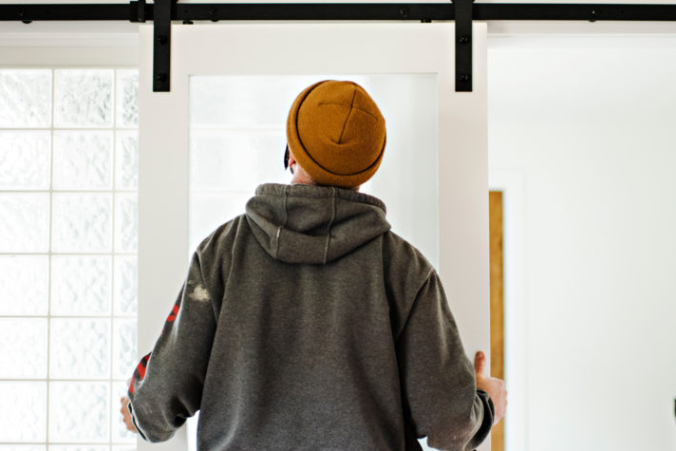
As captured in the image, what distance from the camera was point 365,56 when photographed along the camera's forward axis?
165 cm

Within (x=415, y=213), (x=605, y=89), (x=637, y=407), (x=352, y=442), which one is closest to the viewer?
(x=352, y=442)

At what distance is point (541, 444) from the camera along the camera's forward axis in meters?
3.94

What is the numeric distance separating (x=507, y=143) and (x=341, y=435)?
327cm

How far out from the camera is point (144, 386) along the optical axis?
3.69ft

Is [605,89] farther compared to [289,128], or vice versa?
[605,89]

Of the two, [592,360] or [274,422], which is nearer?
[274,422]

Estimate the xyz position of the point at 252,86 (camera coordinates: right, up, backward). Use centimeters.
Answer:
(-20, 32, -168)

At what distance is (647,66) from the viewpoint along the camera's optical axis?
115 inches

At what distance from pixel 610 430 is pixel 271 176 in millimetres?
3115

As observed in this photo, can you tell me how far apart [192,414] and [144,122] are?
30.1 inches

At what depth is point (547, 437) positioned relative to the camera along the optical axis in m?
3.94

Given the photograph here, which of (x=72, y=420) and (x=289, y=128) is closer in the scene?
(x=289, y=128)

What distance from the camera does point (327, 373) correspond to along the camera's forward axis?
3.51 ft

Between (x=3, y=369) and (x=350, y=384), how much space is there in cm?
118

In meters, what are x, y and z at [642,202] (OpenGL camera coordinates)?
(1.76, 0.13, -4.00)

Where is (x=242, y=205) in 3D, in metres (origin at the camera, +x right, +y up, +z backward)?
(-0.22, 0.05, -1.66)

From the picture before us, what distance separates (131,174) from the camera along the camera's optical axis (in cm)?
187

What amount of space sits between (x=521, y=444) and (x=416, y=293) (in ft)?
10.4

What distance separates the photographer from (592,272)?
13.0ft

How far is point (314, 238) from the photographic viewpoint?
1.09 metres

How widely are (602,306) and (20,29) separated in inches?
130

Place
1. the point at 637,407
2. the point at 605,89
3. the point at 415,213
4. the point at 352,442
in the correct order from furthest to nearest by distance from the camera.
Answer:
the point at 637,407 > the point at 605,89 > the point at 415,213 > the point at 352,442
